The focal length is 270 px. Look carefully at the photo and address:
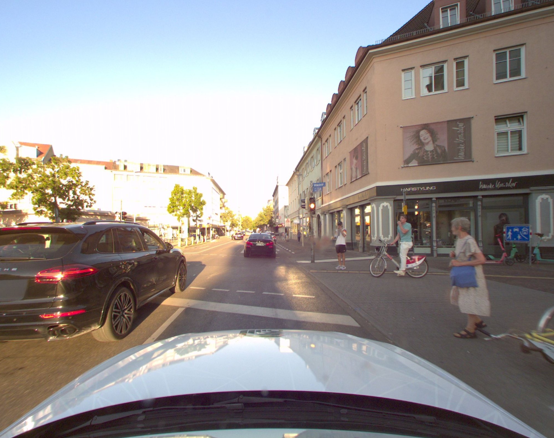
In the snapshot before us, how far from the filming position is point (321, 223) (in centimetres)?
2721

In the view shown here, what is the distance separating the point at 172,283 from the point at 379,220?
472 inches

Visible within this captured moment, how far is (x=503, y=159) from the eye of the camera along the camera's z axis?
1346 cm

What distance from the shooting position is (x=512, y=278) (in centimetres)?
802

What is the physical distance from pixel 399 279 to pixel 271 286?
3.83 meters

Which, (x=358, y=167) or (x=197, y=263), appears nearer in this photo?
(x=197, y=263)

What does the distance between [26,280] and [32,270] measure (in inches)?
4.5

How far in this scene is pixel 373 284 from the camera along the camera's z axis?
7379mm

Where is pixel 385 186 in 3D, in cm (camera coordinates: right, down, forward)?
(569, -170, 1476)

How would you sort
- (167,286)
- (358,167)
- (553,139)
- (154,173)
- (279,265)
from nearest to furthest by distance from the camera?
(167,286)
(279,265)
(553,139)
(358,167)
(154,173)

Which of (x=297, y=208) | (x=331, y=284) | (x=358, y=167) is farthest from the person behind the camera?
(x=297, y=208)

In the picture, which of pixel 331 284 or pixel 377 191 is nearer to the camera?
pixel 331 284

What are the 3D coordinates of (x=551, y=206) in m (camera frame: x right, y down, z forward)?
(12.09, -0.52, 12.86)

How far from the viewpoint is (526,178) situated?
43.0 feet

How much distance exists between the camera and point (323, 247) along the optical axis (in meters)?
23.5

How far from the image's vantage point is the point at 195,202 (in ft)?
127

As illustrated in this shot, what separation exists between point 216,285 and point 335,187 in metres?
17.5

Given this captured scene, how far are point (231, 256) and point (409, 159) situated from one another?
435 inches

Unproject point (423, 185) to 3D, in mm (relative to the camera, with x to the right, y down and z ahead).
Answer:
(7375, -1659, 14262)

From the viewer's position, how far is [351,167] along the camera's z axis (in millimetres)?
18794

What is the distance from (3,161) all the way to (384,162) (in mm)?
31794

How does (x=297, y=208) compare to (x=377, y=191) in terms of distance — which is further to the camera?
(x=297, y=208)

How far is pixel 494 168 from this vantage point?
1357 centimetres
